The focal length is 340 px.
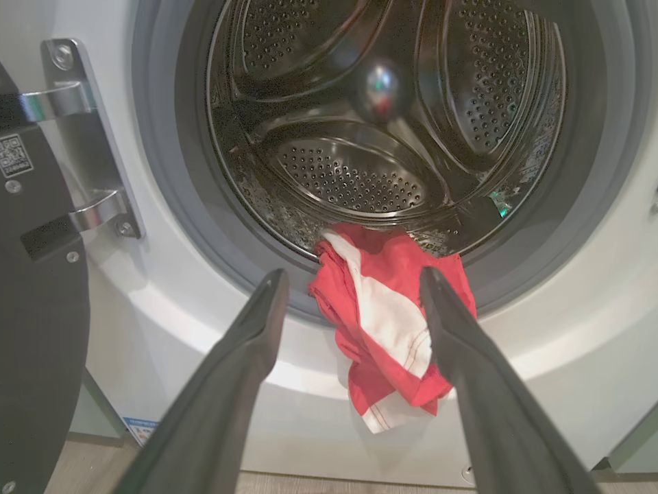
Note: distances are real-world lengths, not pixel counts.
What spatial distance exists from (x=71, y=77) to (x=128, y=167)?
0.06 metres

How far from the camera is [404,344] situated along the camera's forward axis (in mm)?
229

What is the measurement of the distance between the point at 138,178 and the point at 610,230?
0.35 m

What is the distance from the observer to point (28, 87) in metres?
0.22

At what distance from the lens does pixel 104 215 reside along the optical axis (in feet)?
0.86

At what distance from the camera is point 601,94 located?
7.19 inches

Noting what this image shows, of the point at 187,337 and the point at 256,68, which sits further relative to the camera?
the point at 256,68

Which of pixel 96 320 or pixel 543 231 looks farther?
pixel 96 320

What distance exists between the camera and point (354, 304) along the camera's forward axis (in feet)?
0.91

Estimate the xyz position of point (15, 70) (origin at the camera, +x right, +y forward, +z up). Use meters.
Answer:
(-0.194, 0.214, 0.109)

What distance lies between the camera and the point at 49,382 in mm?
245

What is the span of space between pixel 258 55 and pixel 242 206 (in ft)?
0.98

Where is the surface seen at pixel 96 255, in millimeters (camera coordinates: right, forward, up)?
(-190, 293, -7)

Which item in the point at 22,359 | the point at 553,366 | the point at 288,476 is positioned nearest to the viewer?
the point at 22,359

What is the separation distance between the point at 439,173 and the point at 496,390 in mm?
569

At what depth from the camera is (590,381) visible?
11.61 inches

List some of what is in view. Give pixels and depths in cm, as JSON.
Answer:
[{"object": "gasket", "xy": [166, 171], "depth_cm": 25.4}, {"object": "washing machine door", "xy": [2, 289], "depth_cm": 20.0}]

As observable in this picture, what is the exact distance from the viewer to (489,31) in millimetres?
466
